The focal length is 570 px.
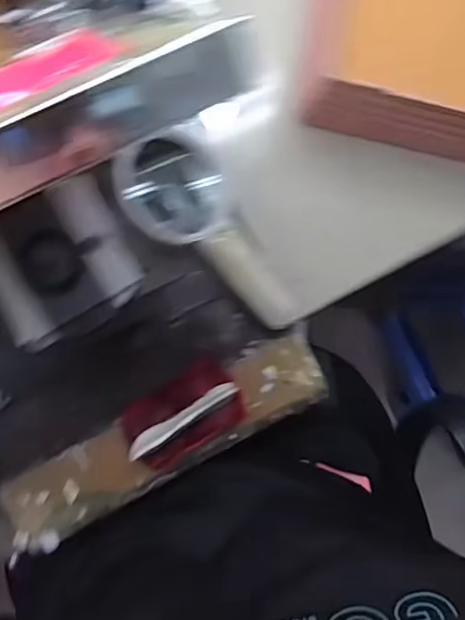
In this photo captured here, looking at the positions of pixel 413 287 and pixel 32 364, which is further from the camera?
pixel 413 287

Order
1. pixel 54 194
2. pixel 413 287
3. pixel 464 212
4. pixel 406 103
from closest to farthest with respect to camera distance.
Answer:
1. pixel 54 194
2. pixel 406 103
3. pixel 464 212
4. pixel 413 287

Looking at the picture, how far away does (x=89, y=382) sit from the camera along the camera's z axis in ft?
1.44

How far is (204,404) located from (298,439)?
167 millimetres

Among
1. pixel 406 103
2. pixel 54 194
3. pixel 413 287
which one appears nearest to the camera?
pixel 54 194

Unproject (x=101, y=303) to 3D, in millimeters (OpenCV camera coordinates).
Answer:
(-79, -4, 343)

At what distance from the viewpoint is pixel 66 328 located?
1.112 feet

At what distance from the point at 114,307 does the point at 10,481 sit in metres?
0.16

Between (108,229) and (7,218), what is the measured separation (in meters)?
0.06

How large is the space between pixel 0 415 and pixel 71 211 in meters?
0.17

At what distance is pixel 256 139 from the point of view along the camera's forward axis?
41.8cm

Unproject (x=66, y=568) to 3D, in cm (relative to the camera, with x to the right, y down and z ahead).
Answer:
(-12.1, 18.8, 40.9)

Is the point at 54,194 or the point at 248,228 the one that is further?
the point at 248,228

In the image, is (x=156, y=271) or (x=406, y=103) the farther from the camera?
(x=156, y=271)

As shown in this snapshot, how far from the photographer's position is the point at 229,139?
413mm

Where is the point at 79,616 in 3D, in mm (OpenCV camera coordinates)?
(-101, 202, 369)

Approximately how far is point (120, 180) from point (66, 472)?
0.21 m

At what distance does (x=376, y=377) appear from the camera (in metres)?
1.14

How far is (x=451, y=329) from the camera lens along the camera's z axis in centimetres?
96.2

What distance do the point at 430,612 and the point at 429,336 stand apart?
76.2 centimetres

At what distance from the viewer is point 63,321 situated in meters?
0.34

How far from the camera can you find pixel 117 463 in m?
0.42

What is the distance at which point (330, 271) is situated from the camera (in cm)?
45.0
